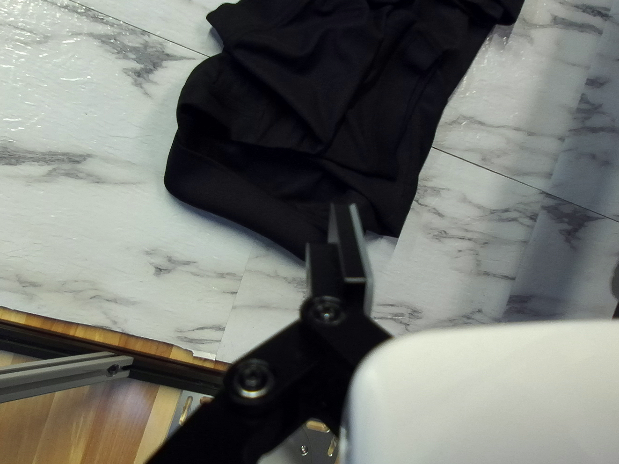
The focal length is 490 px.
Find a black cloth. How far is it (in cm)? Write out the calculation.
Location: (352, 35)
Edge pixels: (214, 10), (439, 118)
Size in pixels = √((439 − 214)² + (118 − 10)²) = 250 px
Physical size ≈ 24.3 cm
Distance = focal length × physical size / size in pixels = 490 × 24.3 / 250 = 47.6 cm
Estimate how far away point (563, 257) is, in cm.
58.5
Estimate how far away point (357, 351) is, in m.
0.091
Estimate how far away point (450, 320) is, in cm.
55.5
